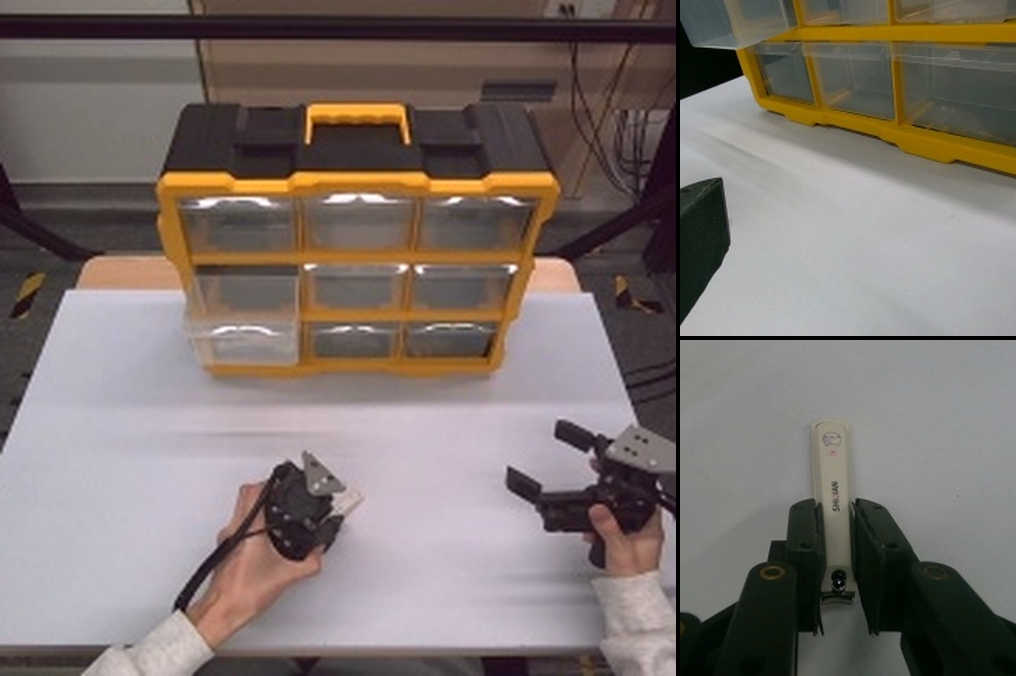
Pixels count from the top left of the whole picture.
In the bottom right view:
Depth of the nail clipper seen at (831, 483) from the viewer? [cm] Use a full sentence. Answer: The z-distance from the camera to the nail clipper seen at (831, 483) is 9.8 centimetres.
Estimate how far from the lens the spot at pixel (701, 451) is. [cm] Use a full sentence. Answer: Measured from the camera, the spot at pixel (701, 451) is 11.8 centimetres away.
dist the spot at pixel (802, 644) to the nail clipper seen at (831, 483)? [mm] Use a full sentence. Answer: The distance of the spot at pixel (802, 644) from the nail clipper seen at (831, 483) is about 54 millimetres.
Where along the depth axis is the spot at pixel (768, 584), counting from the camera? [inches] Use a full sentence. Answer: In camera coordinates, the spot at pixel (768, 584) has a depth of 2.5 inches.
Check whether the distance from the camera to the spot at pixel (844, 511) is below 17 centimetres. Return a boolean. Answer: True
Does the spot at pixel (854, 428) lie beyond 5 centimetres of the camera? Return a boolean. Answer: True
